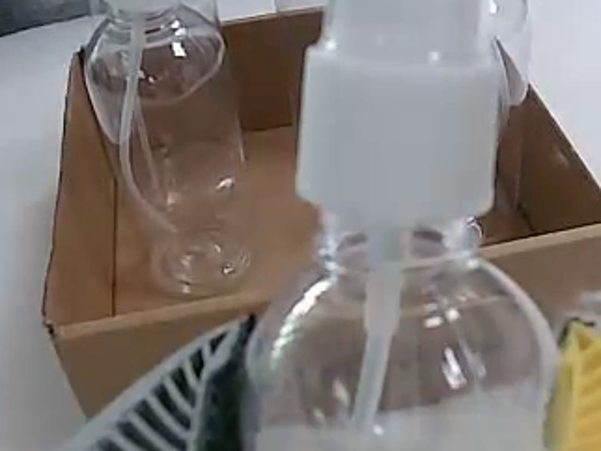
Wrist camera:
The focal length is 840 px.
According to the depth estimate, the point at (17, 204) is 37 cm from the camera.
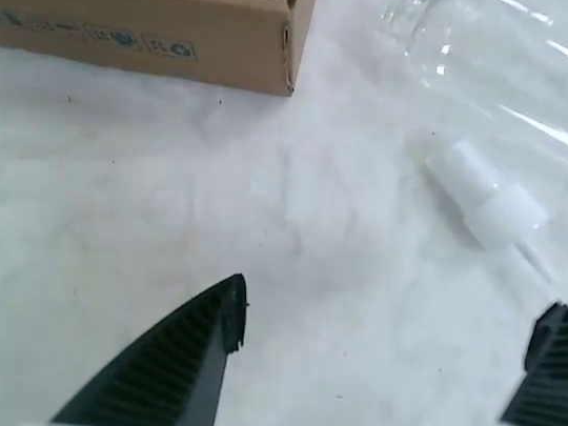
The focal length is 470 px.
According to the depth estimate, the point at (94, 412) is 8 cm from the camera.
